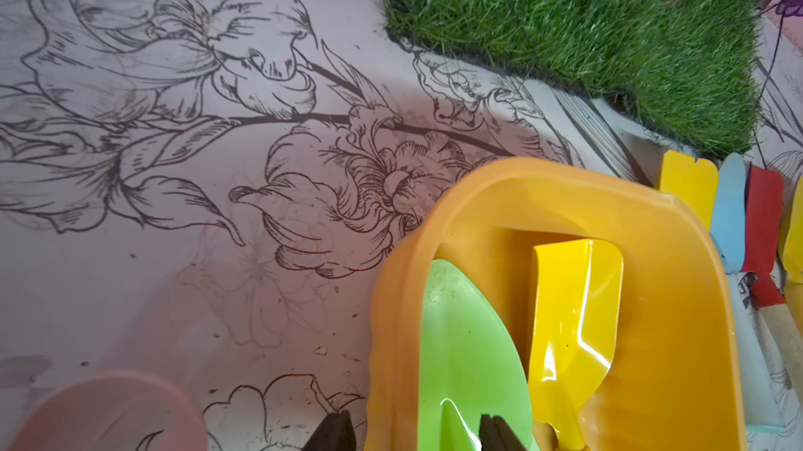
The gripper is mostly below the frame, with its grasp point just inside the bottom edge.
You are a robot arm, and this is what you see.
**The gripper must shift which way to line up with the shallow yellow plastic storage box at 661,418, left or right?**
Right.

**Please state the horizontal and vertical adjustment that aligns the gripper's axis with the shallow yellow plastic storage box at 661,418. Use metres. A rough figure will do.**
0.11 m to the right, then 0.05 m down.

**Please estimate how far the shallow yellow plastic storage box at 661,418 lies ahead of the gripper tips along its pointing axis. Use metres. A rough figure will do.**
About 0.04 m.

